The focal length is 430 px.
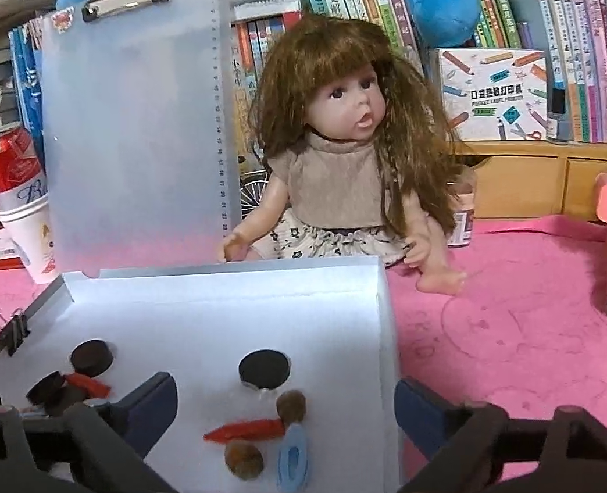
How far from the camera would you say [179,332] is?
32.1 cm

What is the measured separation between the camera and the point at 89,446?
0.219ft

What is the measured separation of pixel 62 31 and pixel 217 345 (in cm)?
38.0

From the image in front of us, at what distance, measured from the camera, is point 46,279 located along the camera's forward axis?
437 millimetres

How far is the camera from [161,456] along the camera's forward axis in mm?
218

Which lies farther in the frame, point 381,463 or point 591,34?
point 591,34

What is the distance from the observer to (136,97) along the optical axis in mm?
396

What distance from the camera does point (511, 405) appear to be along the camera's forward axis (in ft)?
0.748

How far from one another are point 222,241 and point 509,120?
1.034ft

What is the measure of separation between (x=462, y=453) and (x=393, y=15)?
0.459 m

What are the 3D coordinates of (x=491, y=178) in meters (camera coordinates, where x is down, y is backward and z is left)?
(-0.073, -0.418, -0.195)

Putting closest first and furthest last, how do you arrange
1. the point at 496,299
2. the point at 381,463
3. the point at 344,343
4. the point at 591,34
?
the point at 381,463 → the point at 344,343 → the point at 496,299 → the point at 591,34

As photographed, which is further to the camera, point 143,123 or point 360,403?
point 143,123

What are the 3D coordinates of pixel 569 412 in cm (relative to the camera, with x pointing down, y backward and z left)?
(3.6, -7.9, -6.0)

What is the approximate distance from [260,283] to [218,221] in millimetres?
86

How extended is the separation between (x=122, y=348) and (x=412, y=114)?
11.82 inches

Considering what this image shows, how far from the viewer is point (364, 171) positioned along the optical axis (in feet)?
1.174

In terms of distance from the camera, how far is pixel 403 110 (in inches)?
13.48

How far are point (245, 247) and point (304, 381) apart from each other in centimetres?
15.3

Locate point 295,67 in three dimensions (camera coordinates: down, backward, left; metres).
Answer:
(-0.137, -0.310, 0.006)

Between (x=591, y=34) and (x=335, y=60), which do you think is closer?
(x=335, y=60)

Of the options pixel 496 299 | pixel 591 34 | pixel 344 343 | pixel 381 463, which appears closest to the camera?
pixel 381 463

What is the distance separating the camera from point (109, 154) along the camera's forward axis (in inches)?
16.01
